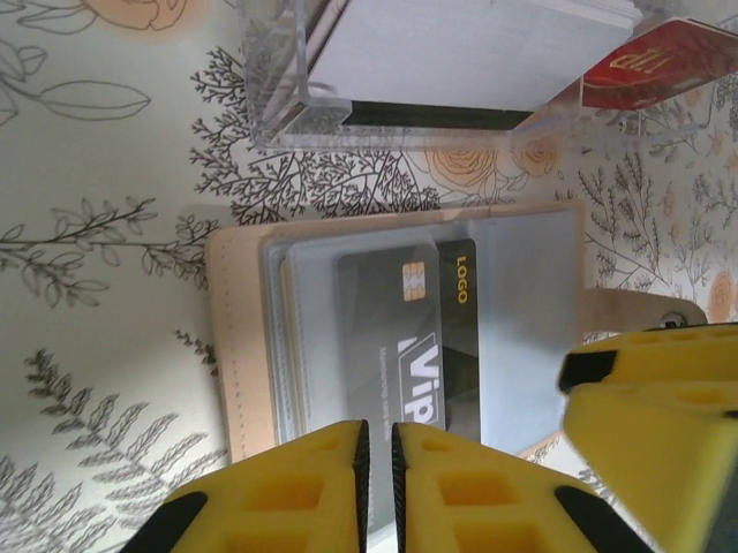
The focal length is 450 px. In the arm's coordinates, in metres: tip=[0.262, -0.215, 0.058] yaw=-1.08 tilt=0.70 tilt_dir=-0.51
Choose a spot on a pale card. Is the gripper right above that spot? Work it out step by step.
Pale card: pixel (461, 47)
Where the gripper would land: (305, 394)
Offset right in the image: about 0.026 m
Offset up in the image: about 0.085 m
Image right, in the arm's axes = (cos(yaw), sin(yaw)) = (cos(-1.08), sin(-1.08)) = (0.471, -0.882)
Image up, in the arm's axes = (-sin(yaw), cos(yaw)) = (0.882, 0.471)
Move = offset right * image right + offset up * image up = 0.026 * (0.471, -0.882) + 0.085 * (0.882, 0.471) = (0.087, 0.017) m
Goal = tip + move = (0.262, -0.215) + (0.087, 0.017) = (0.349, -0.198) m
Distance to move = sqrt(0.087^2 + 0.017^2) = 0.089 m
Lined up (within 0.02 m)? 0.089 >= 0.02, so no
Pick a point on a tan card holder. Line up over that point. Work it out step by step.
Tan card holder: pixel (236, 347)
Where the gripper would land: (305, 394)
Offset right in the image: about -0.016 m
Offset up in the image: about 0.014 m
Image right, in the arm's axes = (cos(yaw), sin(yaw)) = (cos(-1.08), sin(-1.08)) = (0.471, -0.882)
Image up, in the arm's axes = (-sin(yaw), cos(yaw)) = (0.882, 0.471)
Move = offset right * image right + offset up * image up = -0.016 * (0.471, -0.882) + 0.014 * (0.882, 0.471) = (0.005, 0.021) m
Goal = tip + move = (0.262, -0.215) + (0.005, 0.021) = (0.267, -0.194) m
Distance to move = sqrt(0.005^2 + 0.021^2) = 0.022 m
Lined up to begin with (within 0.02 m)? 0.022 >= 0.02, so no
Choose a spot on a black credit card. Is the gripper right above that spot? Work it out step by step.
Black credit card: pixel (421, 334)
Where the gripper would land: (305, 394)
Offset right in the image: about 0.040 m
Offset up in the image: about 0.011 m
Image right, in the arm's axes = (cos(yaw), sin(yaw)) = (cos(-1.08), sin(-1.08)) = (0.471, -0.882)
Image up, in the arm's axes = (-sin(yaw), cos(yaw)) = (0.882, 0.471)
Move = offset right * image right + offset up * image up = 0.040 * (0.471, -0.882) + 0.011 * (0.882, 0.471) = (0.029, -0.030) m
Goal = tip + move = (0.262, -0.215) + (0.029, -0.030) = (0.291, -0.245) m
Distance to move = sqrt(0.029^2 + (-0.030)^2) = 0.042 m
Lined up (within 0.02 m)? 0.042 >= 0.02, so no
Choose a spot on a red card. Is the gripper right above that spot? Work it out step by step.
Red card: pixel (657, 63)
Where the gripper would land: (305, 394)
Offset right in the image: about 0.122 m
Offset up in the image: about 0.100 m
Image right, in the arm's axes = (cos(yaw), sin(yaw)) = (cos(-1.08), sin(-1.08)) = (0.471, -0.882)
Image up, in the arm's axes = (-sin(yaw), cos(yaw)) = (0.882, 0.471)
Move = offset right * image right + offset up * image up = 0.122 * (0.471, -0.882) + 0.100 * (0.882, 0.471) = (0.146, -0.061) m
Goal = tip + move = (0.262, -0.215) + (0.146, -0.061) = (0.408, -0.276) m
Distance to move = sqrt(0.146^2 + (-0.061)^2) = 0.158 m
Lined up (within 0.02 m)? 0.158 >= 0.02, so no
